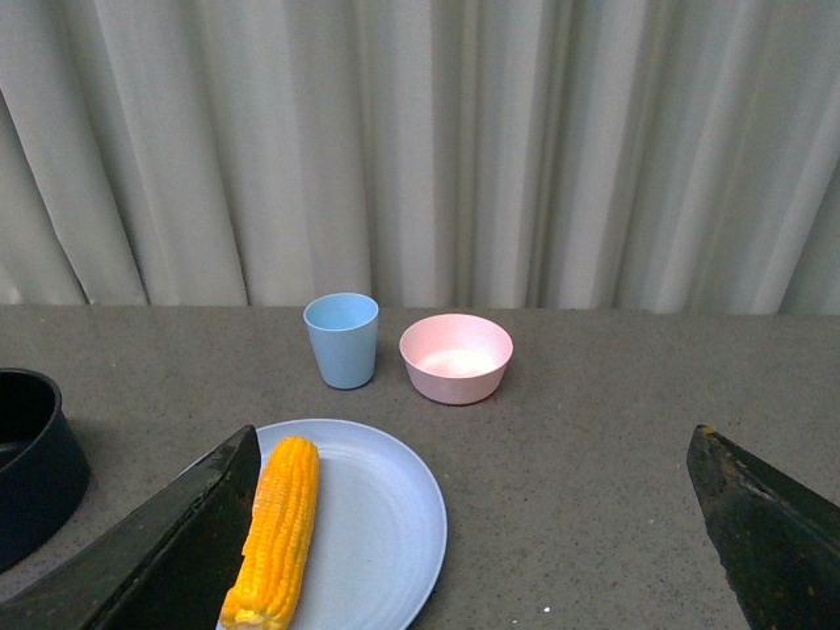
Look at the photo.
**Am I supposed to move up or down in my camera frame to point at the cob?**
down

**Relative to where the hand is now, is the cob left or right?**
left

**If we only count the gripper's forward direction, how far is the cob from the fingertips in inches? Roughly is fine.**
4

